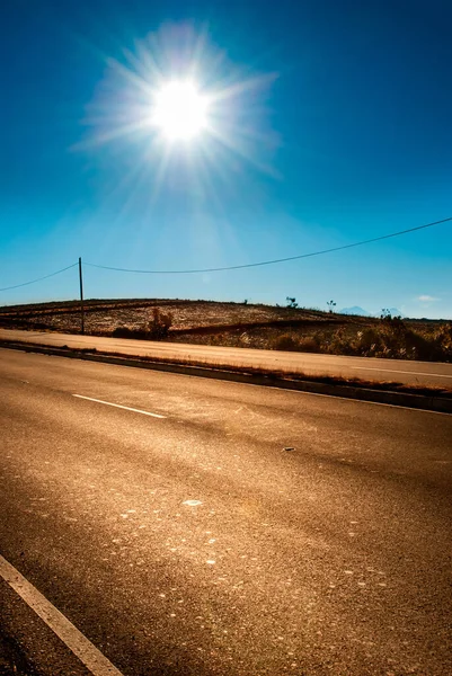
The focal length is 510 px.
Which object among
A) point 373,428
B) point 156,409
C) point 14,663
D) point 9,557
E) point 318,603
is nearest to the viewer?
point 14,663

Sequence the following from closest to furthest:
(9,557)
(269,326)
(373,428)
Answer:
(9,557) < (373,428) < (269,326)

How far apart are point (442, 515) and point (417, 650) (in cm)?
197

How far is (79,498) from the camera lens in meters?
4.66

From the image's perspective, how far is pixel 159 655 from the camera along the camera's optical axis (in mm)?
2496

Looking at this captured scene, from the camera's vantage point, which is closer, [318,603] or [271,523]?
[318,603]

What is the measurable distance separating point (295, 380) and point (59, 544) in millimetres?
8728

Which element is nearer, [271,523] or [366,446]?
[271,523]

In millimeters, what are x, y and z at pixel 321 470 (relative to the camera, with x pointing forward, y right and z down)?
(5566, 1044, 1443)

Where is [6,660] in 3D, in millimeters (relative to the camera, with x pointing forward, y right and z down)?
(2463, -1060, 1557)

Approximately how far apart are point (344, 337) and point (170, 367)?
17.0 m

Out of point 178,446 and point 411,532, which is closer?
point 411,532

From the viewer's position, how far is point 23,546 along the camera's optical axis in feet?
12.0

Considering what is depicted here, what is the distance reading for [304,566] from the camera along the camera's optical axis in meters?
3.38

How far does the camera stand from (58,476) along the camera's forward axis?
5.30 m

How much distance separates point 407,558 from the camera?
11.5 feet

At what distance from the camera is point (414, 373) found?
48.3ft

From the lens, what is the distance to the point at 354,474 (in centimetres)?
541

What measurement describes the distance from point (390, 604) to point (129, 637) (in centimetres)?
147

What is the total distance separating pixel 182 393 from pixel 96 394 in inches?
70.5

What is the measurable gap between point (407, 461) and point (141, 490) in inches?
122

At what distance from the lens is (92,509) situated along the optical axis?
4391mm

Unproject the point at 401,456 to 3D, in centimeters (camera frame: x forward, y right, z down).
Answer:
(613, 211, 143)
